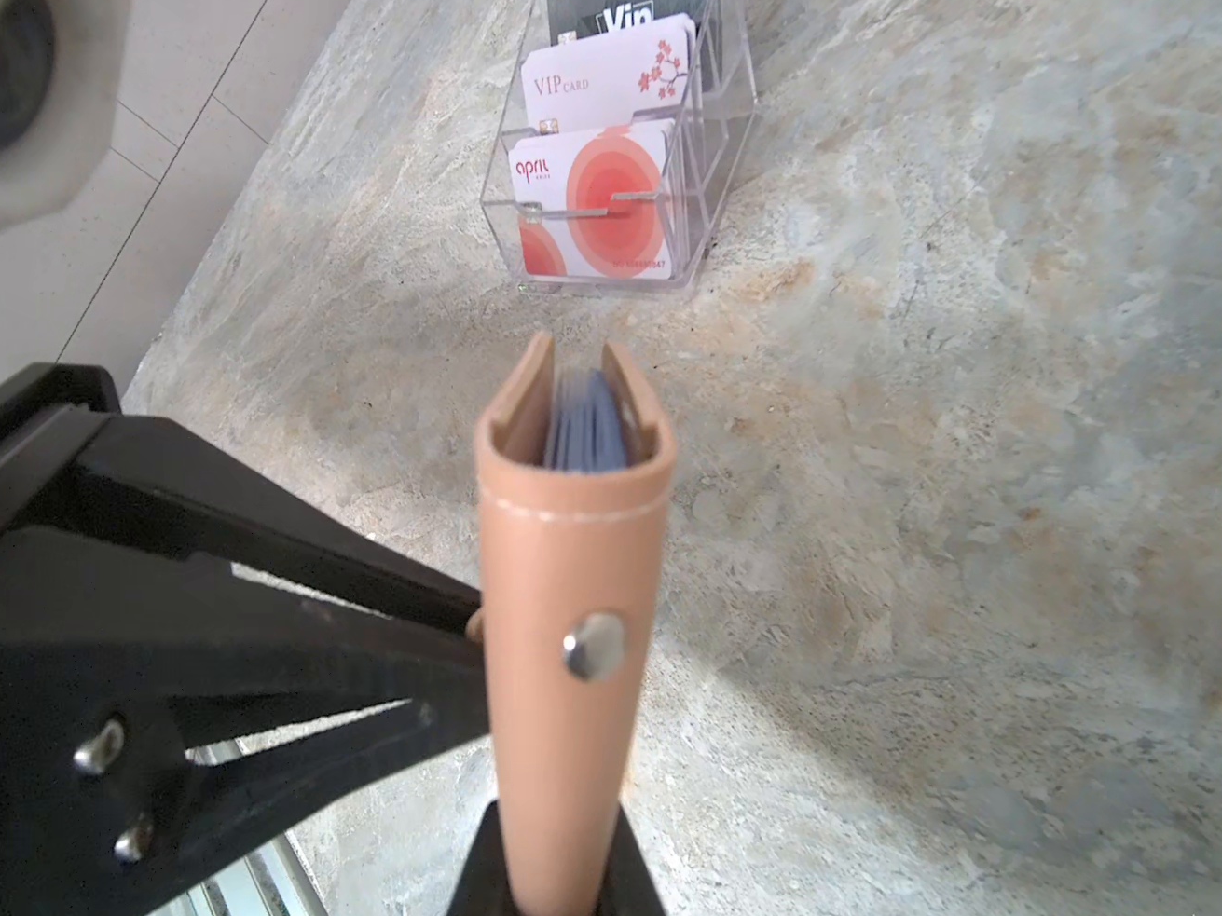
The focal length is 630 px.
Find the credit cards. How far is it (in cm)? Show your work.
Pixel: (603, 82)
Edge pixels: (601, 34), (623, 124)
Size in pixels = sqrt((623 - 601)^2 + (124 - 34)^2) = 93 px
Real size ≈ 3.9 cm
Distance from the camera = focal length * real size / size in pixels = 630 * 3.9 / 93 = 26.4 cm
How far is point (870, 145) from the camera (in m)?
0.257
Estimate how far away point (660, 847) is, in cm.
21.3
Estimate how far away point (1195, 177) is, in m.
0.193
